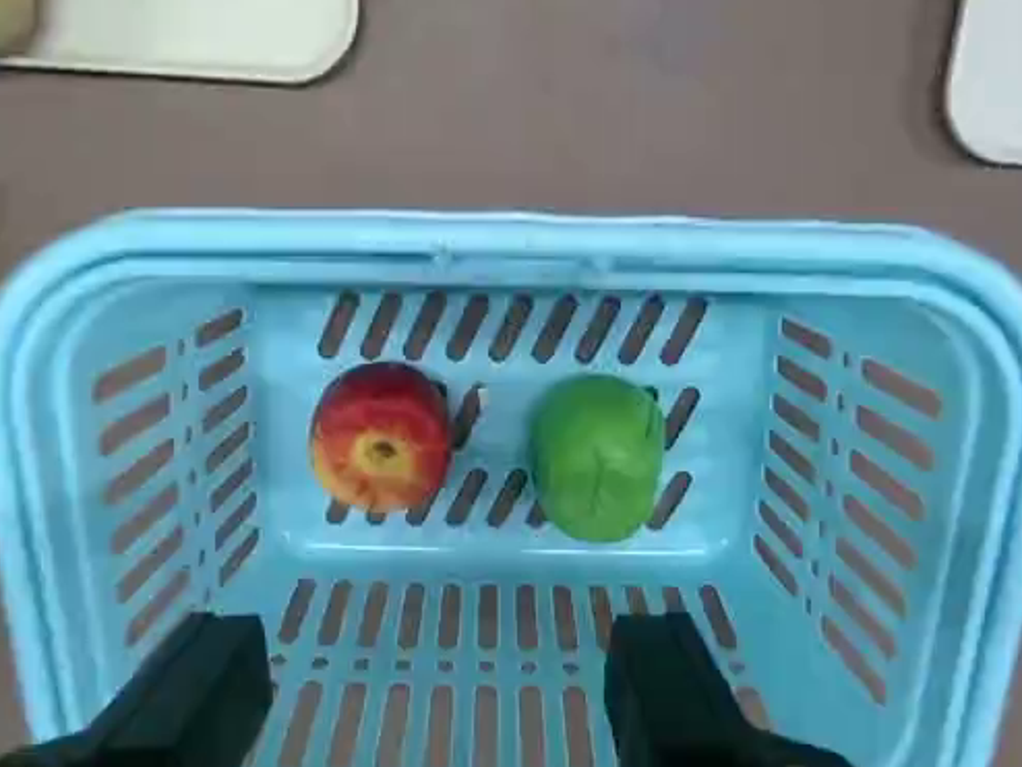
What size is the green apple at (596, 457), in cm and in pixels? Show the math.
Physical size ≈ 7.7 cm
Edges: (596, 377), (596, 540)
Size in the image = 540 - 377 = 163 px
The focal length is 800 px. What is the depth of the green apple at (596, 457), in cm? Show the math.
Distance = focal length · physical size / size in the image = 800 · 7.7 / 163 = 37.8 cm
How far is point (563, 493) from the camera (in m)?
0.359
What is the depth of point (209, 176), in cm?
38.4
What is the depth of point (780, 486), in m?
0.385
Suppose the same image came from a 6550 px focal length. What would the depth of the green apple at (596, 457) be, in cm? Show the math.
Distance = focal length · physical size / size in the image = 6550 · 7.7 / 163 = 309.4 cm
